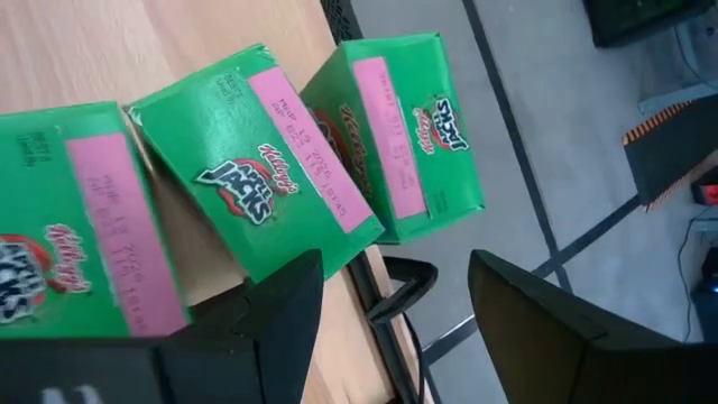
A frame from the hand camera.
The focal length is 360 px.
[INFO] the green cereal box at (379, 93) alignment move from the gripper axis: Left by 1cm, then up by 5cm
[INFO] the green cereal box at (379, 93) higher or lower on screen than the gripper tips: Higher
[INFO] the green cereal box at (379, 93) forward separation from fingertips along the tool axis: 3cm
